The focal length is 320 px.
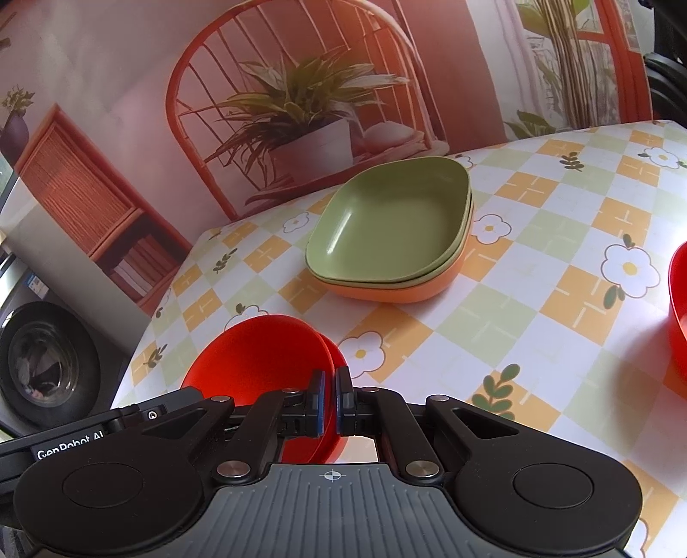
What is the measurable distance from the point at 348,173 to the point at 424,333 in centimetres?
38.6

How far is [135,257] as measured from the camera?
61.2 centimetres

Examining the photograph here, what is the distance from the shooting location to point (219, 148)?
480mm

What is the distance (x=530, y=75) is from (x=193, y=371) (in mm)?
626

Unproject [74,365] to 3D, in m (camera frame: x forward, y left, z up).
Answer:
(0.952, 1.006, -0.257)

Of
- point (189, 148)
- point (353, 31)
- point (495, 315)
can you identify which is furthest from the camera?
point (189, 148)

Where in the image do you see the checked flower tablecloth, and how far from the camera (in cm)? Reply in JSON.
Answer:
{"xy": [557, 256], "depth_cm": 21.3}

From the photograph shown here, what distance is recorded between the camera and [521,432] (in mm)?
63

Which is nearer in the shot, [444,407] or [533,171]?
[444,407]

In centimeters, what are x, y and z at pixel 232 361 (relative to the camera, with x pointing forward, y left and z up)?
(19.6, 6.1, -3.9)

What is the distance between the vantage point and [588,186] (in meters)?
0.237

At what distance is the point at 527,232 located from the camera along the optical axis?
24.4cm

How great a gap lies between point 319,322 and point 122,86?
0.491 m

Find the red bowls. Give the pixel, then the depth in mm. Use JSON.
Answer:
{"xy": [257, 356], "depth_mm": 195}

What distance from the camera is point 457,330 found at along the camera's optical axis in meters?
0.220

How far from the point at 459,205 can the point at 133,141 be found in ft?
1.715

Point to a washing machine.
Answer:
(37, 365)

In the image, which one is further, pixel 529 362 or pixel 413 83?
pixel 413 83

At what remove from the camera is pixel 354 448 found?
19.7 cm

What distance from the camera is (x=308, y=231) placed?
401 millimetres
